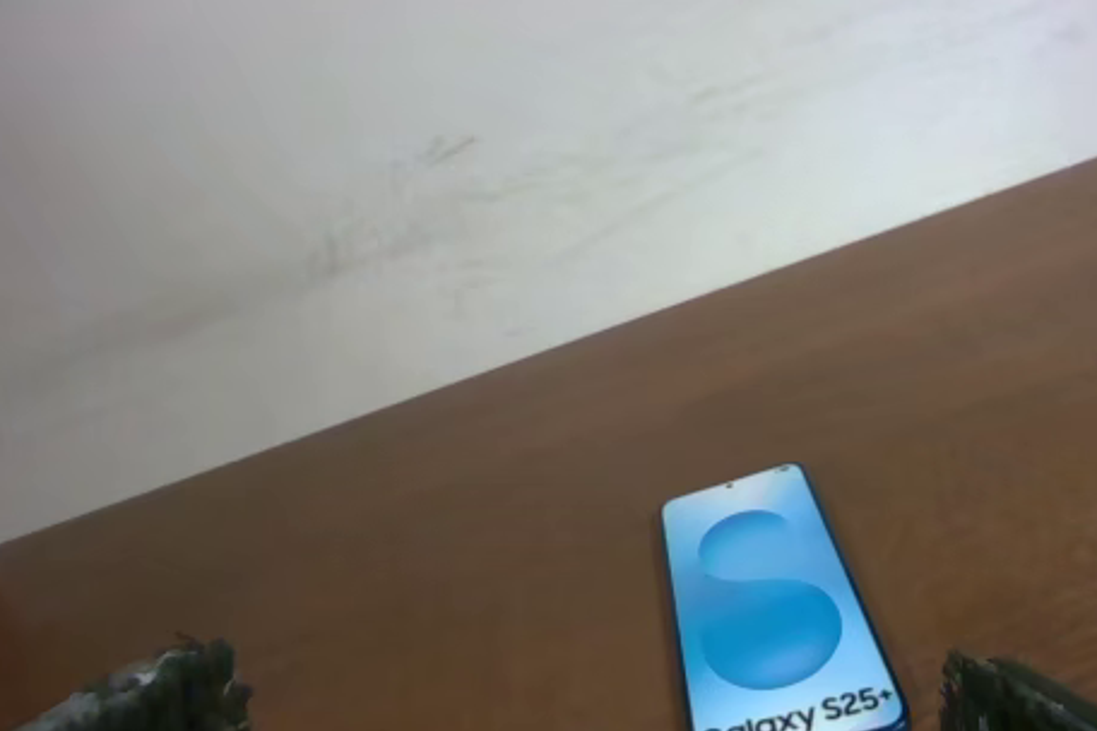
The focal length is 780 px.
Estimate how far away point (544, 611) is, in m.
0.374
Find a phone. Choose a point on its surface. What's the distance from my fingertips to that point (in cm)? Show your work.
Where the fingertips would meet: at (601, 691), depth ~ 9.5 cm
Phone: at (792, 693), depth ~ 28.5 cm
Ahead = object depth - fingertip depth = 28.5 - 9.5 = 19.0 cm
Right of the fingertips ~ 6.8 cm
Down from the fingertips ~ 6.8 cm
Total distance = sqrt(ahead**2 + right**2 + down**2) = sqrt(19.0**2 + 6.8**2 + 6.8**2) = 21.3 cm
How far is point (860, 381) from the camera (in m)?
0.452
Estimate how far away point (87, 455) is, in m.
0.647
